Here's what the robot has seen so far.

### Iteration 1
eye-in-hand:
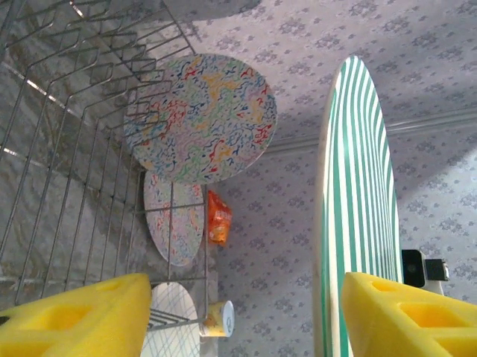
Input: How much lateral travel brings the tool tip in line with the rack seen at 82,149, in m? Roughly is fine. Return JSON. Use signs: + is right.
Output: {"right_m": -0.22}
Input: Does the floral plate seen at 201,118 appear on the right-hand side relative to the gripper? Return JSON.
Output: {"value": false}

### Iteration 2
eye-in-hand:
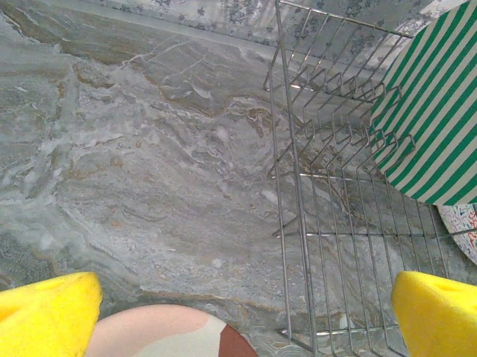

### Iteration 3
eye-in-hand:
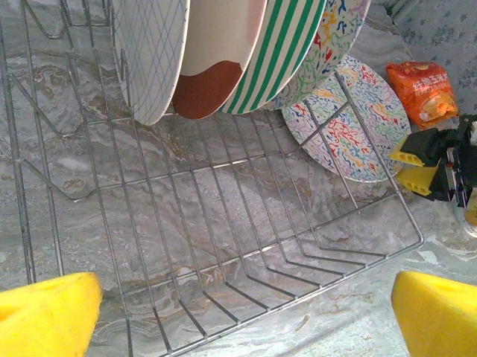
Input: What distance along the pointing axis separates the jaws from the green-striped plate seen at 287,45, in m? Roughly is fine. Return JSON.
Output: {"value_m": 0.24}
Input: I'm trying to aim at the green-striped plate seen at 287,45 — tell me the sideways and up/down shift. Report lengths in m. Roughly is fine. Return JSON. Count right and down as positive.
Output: {"right_m": 0.04, "down_m": -0.07}
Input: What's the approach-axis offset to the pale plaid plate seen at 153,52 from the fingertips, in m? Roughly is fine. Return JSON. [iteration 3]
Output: {"value_m": 0.23}

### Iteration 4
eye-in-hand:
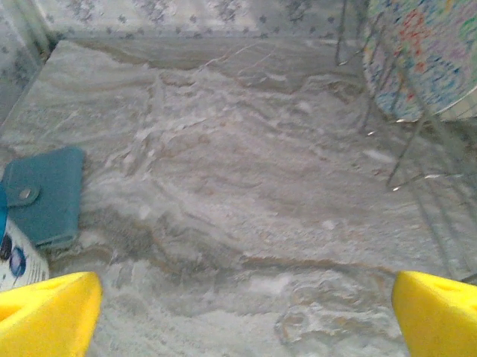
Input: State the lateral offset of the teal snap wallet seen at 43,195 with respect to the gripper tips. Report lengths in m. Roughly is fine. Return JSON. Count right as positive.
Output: {"right_m": -0.19}
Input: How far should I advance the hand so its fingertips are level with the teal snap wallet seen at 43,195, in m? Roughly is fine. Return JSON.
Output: {"value_m": 0.17}
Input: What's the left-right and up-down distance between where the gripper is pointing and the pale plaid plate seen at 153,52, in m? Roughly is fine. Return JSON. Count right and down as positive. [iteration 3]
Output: {"right_m": -0.09, "down_m": -0.06}
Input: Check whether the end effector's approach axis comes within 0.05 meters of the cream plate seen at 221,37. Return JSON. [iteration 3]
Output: {"value": false}
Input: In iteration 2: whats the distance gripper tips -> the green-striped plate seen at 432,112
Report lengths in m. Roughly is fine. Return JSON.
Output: {"value_m": 0.39}
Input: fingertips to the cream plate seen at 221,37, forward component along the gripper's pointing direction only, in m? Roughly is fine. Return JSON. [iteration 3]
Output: {"value_m": 0.23}
